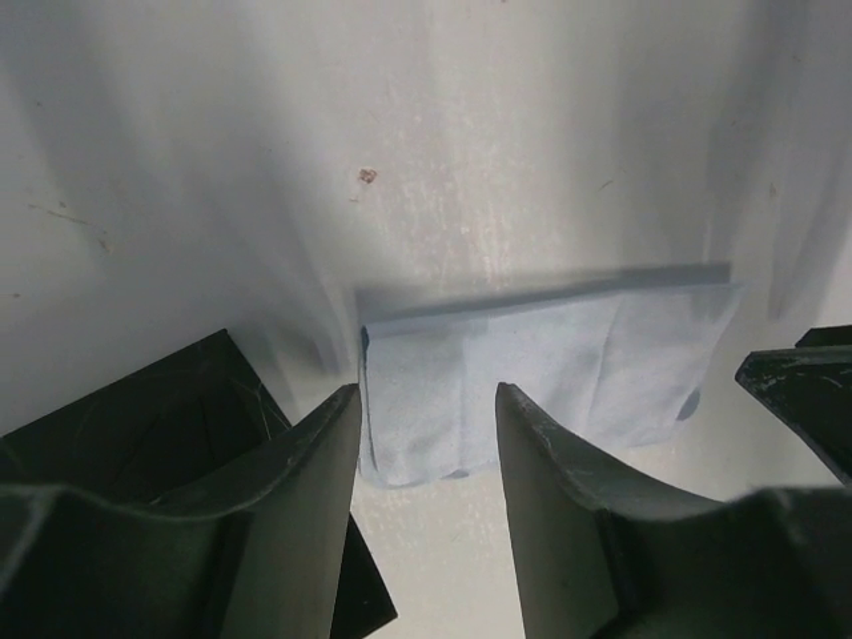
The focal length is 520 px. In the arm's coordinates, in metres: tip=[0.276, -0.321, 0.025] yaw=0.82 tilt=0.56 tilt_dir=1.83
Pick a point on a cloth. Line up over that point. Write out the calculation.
Cloth: pixel (614, 362)
Going straight down, the gripper lands at: (410, 364)
Offset right in the image ≈ 0.077 m
Offset up in the image ≈ -0.013 m
Image right, in the arm's axes = (cos(yaw), sin(yaw)) = (cos(0.82), sin(0.82)) = (0.682, 0.731)
Image up, in the arm's axes = (-sin(yaw), cos(yaw)) = (-0.731, 0.682)
Move = offset right · image right + offset up · image up = 0.077 · (0.682, 0.731) + (-0.013) · (-0.731, 0.682) = (0.062, 0.047) m
New position = tip + move = (0.276, -0.321) + (0.062, 0.047) = (0.338, -0.274) m
Length of the move = √(0.062² + 0.047²) = 0.078 m
Lined up to begin with (within 0.02 m)? 0.078 ≥ 0.02, so no
